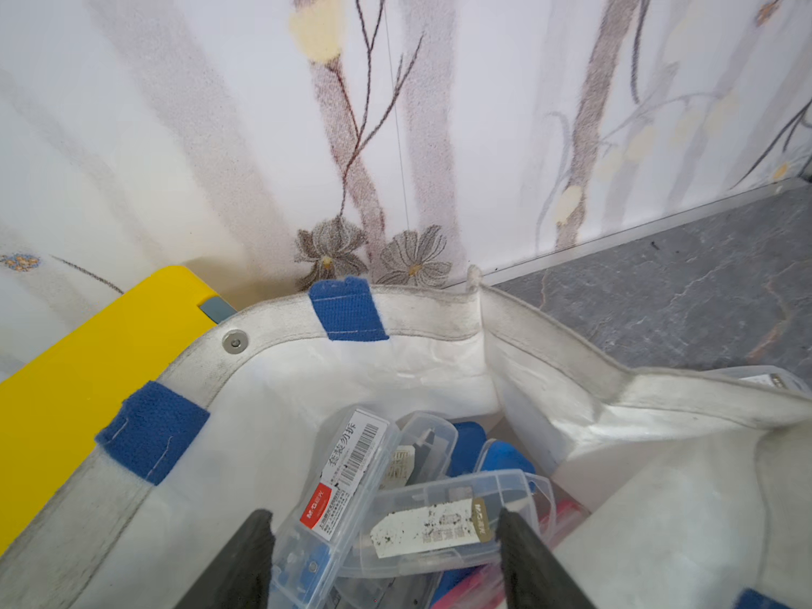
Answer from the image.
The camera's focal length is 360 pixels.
- If we drive the gripper forward 0.01 m, do the fingertips go past the point where they'd be even with the canvas bag located at <738, 509>? Return a boolean.
= False
- Which lateral direction in the image, right or left, should the canvas bag located at <738, 509> be shifted to align with the gripper?
= left
- Which sideways direction is away from the metal snap located at <237, 341> for the gripper, left or right?
= right
- Relative to the photo, should the canvas bag located at <738, 509> be pushed down or up so it arrives at the metal snap located at <237, 341>?
= up
- To get the canvas bag located at <738, 509> over to the metal snap located at <237, 341>, would it have to move closer to the camera or farther from the camera?
= farther
